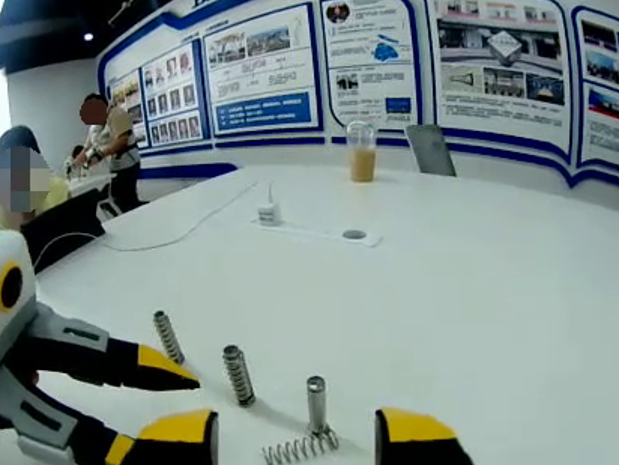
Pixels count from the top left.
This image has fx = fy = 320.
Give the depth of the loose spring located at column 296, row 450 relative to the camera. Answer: 0.18 m
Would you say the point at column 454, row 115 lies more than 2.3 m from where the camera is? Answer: no
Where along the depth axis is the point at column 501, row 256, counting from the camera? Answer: 0.43 m
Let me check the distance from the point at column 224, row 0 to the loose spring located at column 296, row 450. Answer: 3.19 m
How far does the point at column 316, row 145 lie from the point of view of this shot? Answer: 2.47 m
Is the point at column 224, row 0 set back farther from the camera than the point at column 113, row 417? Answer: yes
